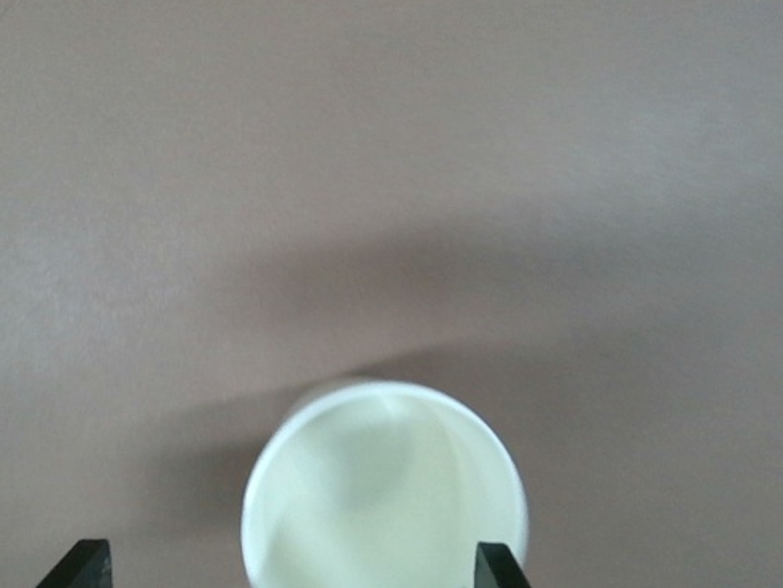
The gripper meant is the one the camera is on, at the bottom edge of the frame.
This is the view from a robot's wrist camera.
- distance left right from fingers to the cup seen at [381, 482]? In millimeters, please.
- 29 mm right to line up with the cup seen at [381, 482].
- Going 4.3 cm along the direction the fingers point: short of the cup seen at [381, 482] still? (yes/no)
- Yes
